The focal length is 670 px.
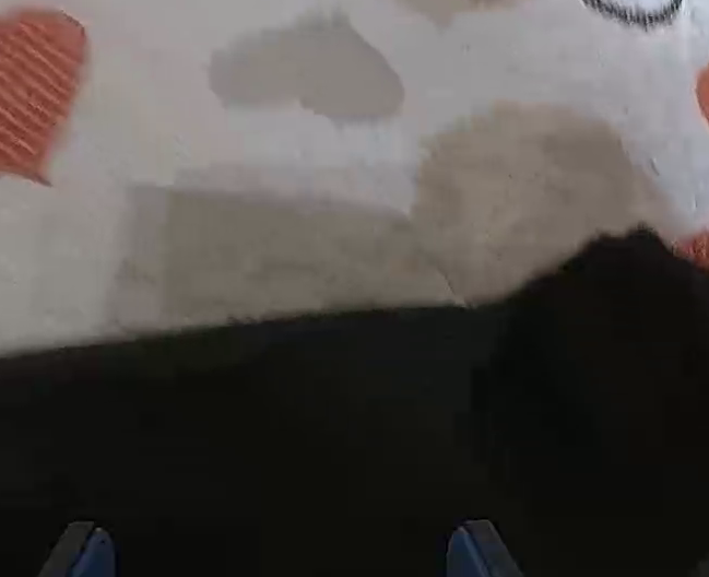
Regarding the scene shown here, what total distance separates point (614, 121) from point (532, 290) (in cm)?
10.2

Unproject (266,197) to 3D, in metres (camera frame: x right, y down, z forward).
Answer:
(-0.028, -0.029, 0.212)

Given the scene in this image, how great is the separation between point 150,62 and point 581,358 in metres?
0.18

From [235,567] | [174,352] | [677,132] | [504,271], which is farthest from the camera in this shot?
[677,132]

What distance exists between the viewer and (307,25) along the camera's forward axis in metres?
0.26

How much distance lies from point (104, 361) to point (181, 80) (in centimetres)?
11.3

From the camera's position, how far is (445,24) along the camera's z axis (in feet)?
0.89

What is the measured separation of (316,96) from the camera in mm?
236

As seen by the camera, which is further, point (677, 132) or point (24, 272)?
point (677, 132)

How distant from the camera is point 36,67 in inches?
8.71

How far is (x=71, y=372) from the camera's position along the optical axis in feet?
0.54

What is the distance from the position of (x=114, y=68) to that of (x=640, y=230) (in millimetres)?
199

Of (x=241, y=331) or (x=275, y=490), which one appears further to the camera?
(x=241, y=331)

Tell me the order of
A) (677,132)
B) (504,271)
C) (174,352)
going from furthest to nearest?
(677,132) → (504,271) → (174,352)

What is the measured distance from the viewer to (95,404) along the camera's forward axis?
0.16m

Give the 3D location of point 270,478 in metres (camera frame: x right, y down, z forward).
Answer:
(-0.020, 0.046, 0.159)

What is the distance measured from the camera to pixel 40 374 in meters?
0.16

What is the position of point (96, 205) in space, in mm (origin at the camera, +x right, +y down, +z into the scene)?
(-80, -27, 199)

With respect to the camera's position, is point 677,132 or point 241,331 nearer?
point 241,331

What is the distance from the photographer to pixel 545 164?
24.0cm

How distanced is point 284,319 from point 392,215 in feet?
0.17

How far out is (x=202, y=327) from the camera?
0.18 m

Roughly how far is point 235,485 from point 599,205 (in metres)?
0.16
